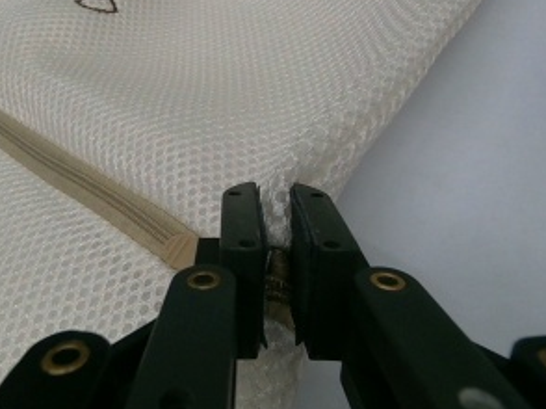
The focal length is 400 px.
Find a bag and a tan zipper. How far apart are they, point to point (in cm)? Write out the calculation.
Bag: at (65, 105), depth ≈ 16.5 cm
Tan zipper: at (132, 214), depth ≈ 13.0 cm
Gap in the image plane ≈ 5.7 cm
Depth gap = 16.5 - 13.0 = 3.5 cm
Distance = √(gap in the image plane² + depth gap²) = √(5.7² + 3.5²) = 6.7 cm
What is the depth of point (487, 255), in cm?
12.8
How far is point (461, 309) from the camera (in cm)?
12.1
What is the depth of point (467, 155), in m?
0.148
